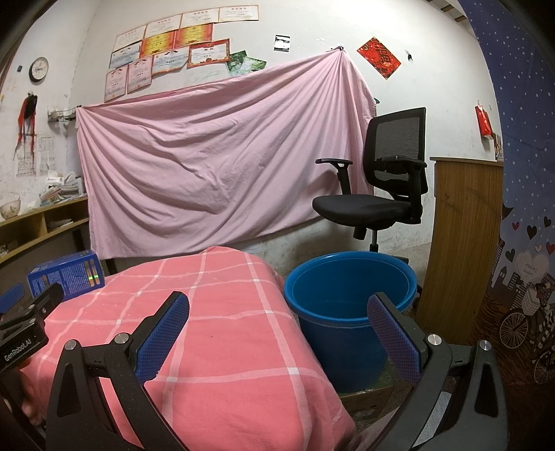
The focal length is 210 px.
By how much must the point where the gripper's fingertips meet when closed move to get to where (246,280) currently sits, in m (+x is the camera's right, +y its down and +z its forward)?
(-0.050, 0.045, 0.223)

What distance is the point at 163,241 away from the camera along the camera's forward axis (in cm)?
116.9

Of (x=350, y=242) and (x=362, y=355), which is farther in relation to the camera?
(x=350, y=242)

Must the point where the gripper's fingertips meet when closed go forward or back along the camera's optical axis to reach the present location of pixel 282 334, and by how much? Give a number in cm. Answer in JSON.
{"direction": "forward", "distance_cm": 7.7}

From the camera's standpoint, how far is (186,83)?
3.344 ft

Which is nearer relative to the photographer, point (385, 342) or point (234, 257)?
point (385, 342)

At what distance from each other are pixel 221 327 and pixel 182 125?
1.206 m

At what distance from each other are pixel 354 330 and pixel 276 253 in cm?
110.6

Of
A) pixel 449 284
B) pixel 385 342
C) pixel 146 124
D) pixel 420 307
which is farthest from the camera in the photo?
pixel 146 124

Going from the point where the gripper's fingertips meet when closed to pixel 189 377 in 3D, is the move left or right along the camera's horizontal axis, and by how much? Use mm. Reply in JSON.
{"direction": "left", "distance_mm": 76}

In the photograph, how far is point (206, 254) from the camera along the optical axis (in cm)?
51.8

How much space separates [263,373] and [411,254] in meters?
1.665

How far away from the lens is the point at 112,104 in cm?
90.2

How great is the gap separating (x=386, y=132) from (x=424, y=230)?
1021 mm

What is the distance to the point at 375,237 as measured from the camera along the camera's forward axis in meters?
1.031

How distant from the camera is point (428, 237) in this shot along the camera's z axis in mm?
1562

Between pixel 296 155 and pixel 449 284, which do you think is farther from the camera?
pixel 296 155

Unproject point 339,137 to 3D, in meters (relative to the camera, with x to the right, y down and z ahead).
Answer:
(0.406, -0.595, 1.218)

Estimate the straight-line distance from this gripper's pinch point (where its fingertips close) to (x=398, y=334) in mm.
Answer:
78

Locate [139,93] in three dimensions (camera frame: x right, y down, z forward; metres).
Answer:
(-0.900, -0.909, 0.971)

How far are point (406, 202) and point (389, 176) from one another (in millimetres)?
299

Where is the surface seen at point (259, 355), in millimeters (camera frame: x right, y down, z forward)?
(-14, 115, 174)

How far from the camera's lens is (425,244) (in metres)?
1.570

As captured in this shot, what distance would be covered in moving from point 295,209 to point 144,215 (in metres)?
0.922

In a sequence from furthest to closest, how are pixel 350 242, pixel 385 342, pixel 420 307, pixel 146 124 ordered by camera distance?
1. pixel 350 242
2. pixel 146 124
3. pixel 420 307
4. pixel 385 342

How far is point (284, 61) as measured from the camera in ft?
3.502

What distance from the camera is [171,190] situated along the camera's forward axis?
3.653 feet
